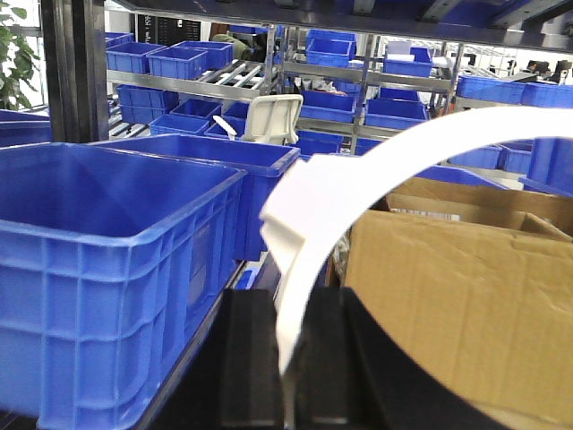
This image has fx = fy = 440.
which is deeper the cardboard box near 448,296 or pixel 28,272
the cardboard box near 448,296
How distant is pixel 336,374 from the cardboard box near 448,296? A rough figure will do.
0.33 meters
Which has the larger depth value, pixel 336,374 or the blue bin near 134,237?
the blue bin near 134,237
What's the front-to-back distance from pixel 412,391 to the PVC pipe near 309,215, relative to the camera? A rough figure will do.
0.03 meters
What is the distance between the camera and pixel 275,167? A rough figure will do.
0.73 meters
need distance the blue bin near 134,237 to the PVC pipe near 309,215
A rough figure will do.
0.23 meters
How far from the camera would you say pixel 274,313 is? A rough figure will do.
0.10 meters
